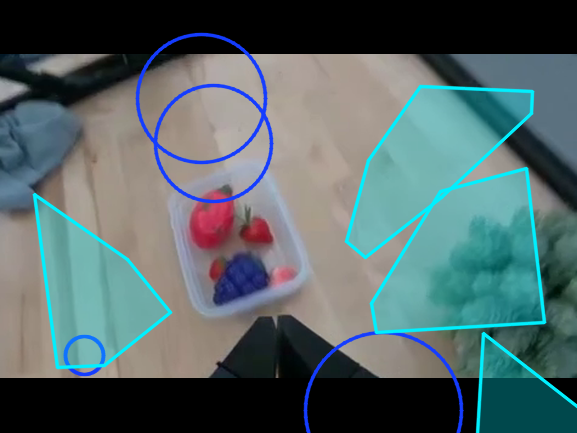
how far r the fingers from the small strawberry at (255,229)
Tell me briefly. Around 0.328 m, I'd say.
